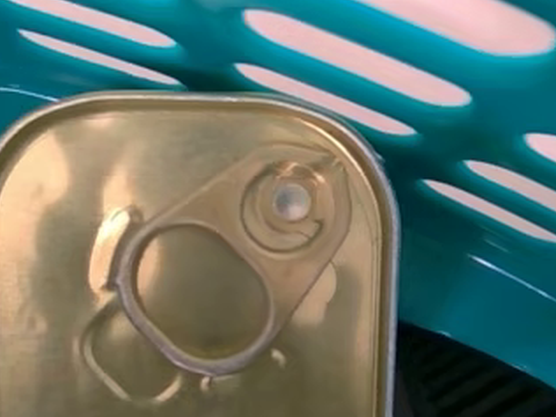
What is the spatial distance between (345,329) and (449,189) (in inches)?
1.27

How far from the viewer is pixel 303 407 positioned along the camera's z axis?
9.2cm

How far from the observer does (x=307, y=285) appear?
93 mm

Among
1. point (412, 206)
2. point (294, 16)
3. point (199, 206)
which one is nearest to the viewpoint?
point (294, 16)

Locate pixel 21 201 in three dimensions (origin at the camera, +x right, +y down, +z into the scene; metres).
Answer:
(-0.033, -0.001, 0.088)

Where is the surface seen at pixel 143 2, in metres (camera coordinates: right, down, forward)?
(-0.015, -0.023, 0.079)

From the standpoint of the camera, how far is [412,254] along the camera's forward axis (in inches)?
5.63

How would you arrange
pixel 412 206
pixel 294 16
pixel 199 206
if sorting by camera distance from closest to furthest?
pixel 294 16 → pixel 199 206 → pixel 412 206

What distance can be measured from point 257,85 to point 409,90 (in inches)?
0.93

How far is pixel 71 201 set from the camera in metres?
0.089

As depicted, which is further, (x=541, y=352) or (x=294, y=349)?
(x=541, y=352)

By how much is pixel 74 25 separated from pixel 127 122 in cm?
1.6

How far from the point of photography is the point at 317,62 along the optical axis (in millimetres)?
80

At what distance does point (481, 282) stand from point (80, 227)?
89 mm

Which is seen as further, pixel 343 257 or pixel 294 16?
pixel 343 257

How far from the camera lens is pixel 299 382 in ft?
0.302

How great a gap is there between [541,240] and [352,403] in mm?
47

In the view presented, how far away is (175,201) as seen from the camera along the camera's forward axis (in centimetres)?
9.1

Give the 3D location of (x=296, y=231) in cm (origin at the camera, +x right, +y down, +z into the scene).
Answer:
(0.2, 0.3, 9.3)

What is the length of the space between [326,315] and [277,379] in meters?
0.011

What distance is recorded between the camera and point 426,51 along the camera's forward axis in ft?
0.224

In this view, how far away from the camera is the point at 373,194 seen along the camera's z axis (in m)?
0.095

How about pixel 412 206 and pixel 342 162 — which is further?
pixel 412 206
